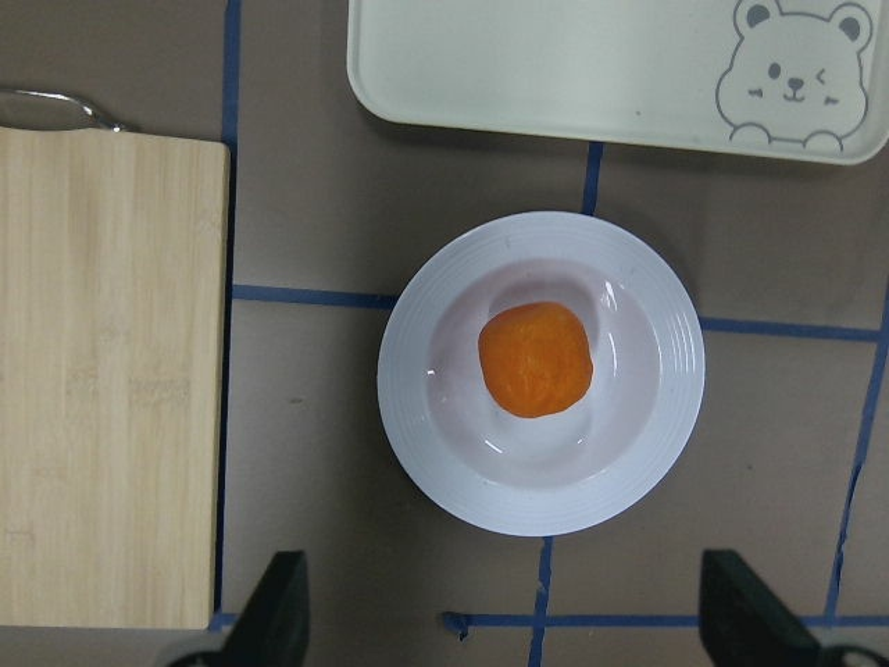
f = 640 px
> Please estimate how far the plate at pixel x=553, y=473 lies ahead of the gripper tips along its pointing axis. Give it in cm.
Around 29.2 centimeters
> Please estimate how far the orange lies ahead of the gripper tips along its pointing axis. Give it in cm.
Around 23.2 centimeters
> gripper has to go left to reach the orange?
No
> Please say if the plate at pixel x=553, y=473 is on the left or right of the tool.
Right
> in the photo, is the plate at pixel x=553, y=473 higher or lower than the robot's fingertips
Higher
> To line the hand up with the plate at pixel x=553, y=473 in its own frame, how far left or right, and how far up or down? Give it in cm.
6.0 centimeters to the right, 7.3 centimeters down
